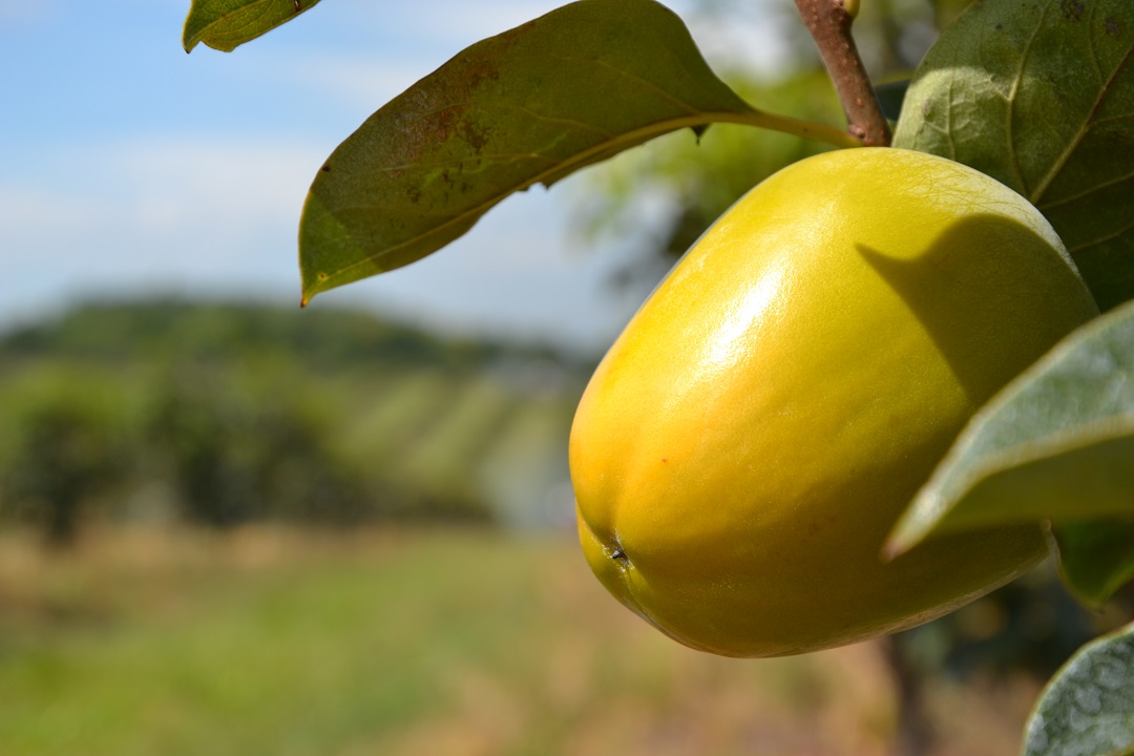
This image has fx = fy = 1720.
Determine the physical width of the yellow persimmon. Measure in mm. Answer in a sentence. That'd be about 61 mm.
